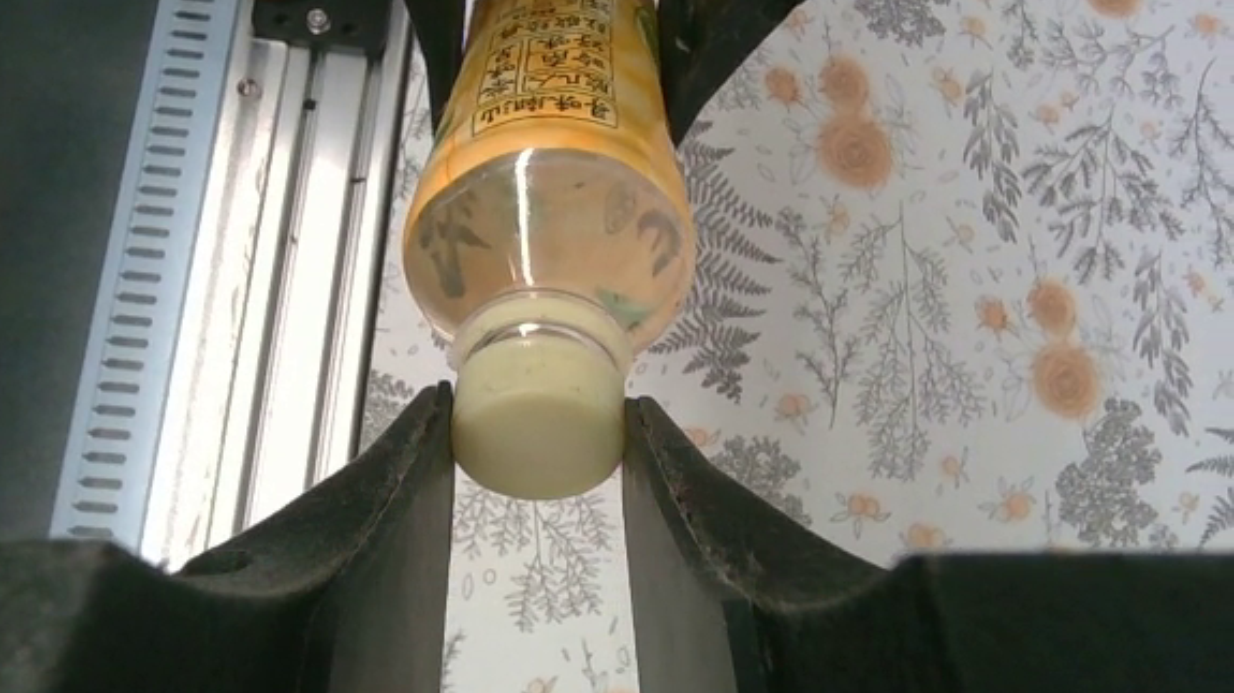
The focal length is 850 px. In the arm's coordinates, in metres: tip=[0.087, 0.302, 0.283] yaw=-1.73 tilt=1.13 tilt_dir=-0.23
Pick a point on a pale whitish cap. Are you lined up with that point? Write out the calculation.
Pale whitish cap: pixel (539, 391)
Where the gripper would land, going straight down: (541, 411)
Offset right in the image: about -0.002 m
Offset up in the image: about 0.002 m
Image right, in the arm's axes = (cos(yaw), sin(yaw)) = (cos(-1.73), sin(-1.73)) = (-0.159, -0.987)
Image up, in the arm's axes = (-sin(yaw), cos(yaw)) = (0.987, -0.159)
Move = offset right * image right + offset up * image up = -0.002 * (-0.159, -0.987) + 0.002 * (0.987, -0.159) = (0.002, 0.002) m
New position = tip + move = (0.087, 0.302) + (0.002, 0.002) = (0.089, 0.304) m
Distance to move = sqrt(0.002^2 + 0.002^2) = 0.003 m
Lined up (within 0.02 m)? 0.003 < 0.02, so yes
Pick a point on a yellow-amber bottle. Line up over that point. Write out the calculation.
Yellow-amber bottle: pixel (550, 237)
Where the gripper would land, going straight down: (541, 411)
Offset right in the image: about 0.002 m
Offset up in the image: about 0.033 m
Image right, in the arm's axes = (cos(yaw), sin(yaw)) = (cos(-1.73), sin(-1.73)) = (-0.159, -0.987)
Image up, in the arm's axes = (-sin(yaw), cos(yaw)) = (0.987, -0.159)
Move = offset right * image right + offset up * image up = 0.002 * (-0.159, -0.987) + 0.033 * (0.987, -0.159) = (0.032, -0.007) m
New position = tip + move = (0.087, 0.302) + (0.032, -0.007) = (0.119, 0.295) m
Distance to move = sqrt(0.032^2 + (-0.007)^2) = 0.033 m
Lined up already (within 0.02 m)? 0.033 >= 0.02, so no
